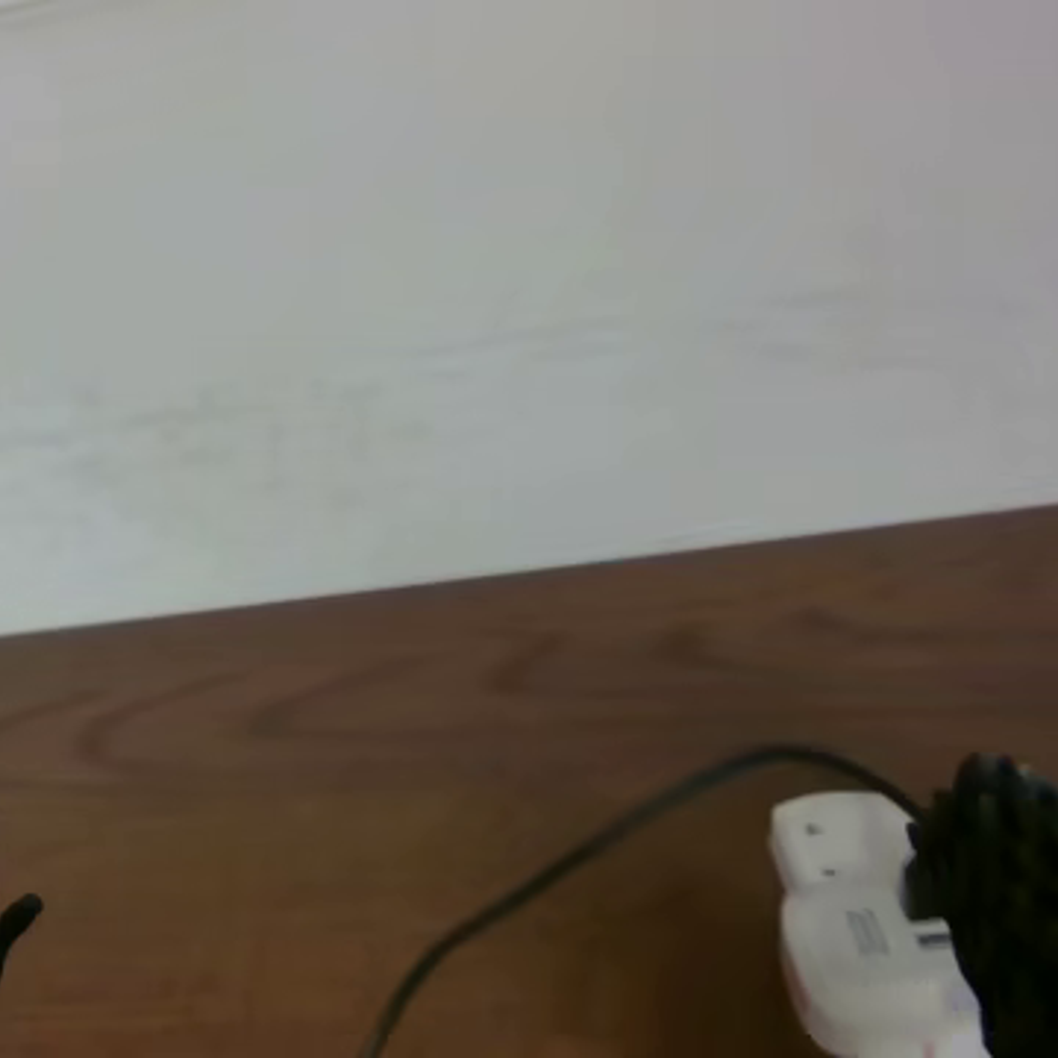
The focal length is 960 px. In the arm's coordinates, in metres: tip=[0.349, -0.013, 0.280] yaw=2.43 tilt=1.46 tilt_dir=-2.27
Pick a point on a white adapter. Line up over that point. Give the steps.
White adapter: at (868, 959)
Spot straight below the gripper: below the image
Gap right in the image ≈ 0.112 m
Gap up in the image ≈ 0.129 m
Image right, in the arm's axes = (cos(yaw), sin(yaw)) = (cos(2.43), sin(2.43)) = (-0.757, 0.653)
Image up, in the arm's axes = (-sin(yaw), cos(yaw)) = (-0.653, -0.757)
Move = gap right * image right + gap up * image up = 0.112 * (-0.757, 0.653) + 0.129 * (-0.653, -0.757) = (-0.169, -0.025) m
Goal = tip + move = (0.349, -0.013) + (-0.169, -0.025) = (0.180, -0.038) m
Distance to move = sqrt((-0.169)^2 + (-0.025)^2) = 0.171 m
Lined up before moving (within 0.02 m)? 0.171 >= 0.02, so no
